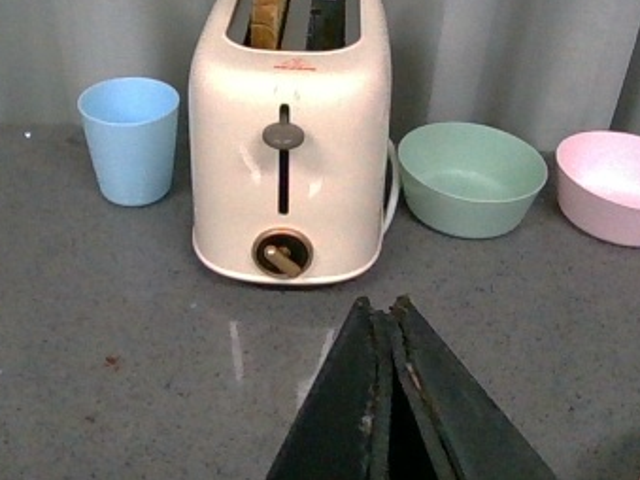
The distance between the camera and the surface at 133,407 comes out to 446 millimeters.
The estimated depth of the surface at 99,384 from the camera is 457 millimeters.
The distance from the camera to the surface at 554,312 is 535 millimeters.
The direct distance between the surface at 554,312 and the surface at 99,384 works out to 307 millimeters.
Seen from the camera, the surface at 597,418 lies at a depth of 460 millimeters.
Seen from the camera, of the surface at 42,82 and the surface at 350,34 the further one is the surface at 42,82.
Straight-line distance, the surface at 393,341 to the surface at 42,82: 690 millimeters.
